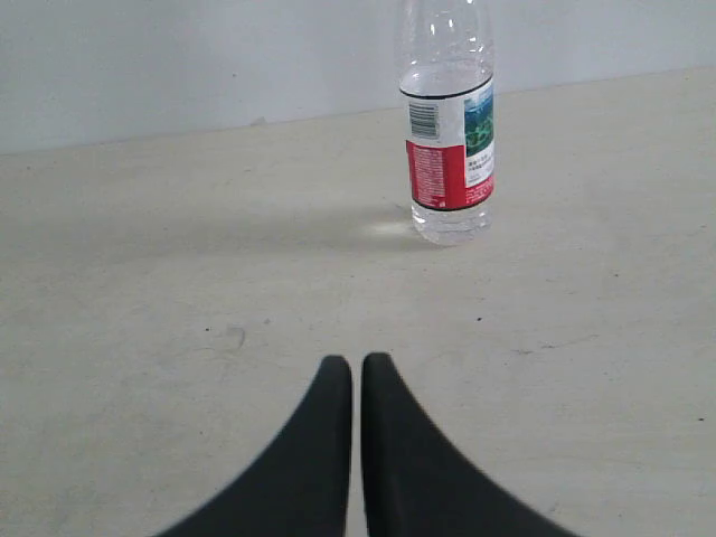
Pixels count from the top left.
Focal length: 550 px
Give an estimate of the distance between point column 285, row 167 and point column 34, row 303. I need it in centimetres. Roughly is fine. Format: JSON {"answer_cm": 27}
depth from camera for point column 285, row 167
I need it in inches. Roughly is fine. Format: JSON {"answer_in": 23}
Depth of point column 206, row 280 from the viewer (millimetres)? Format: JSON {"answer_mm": 451}
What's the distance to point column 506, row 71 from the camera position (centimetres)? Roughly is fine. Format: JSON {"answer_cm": 63}
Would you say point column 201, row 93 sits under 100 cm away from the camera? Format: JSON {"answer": true}
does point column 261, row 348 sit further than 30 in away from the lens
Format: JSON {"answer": false}
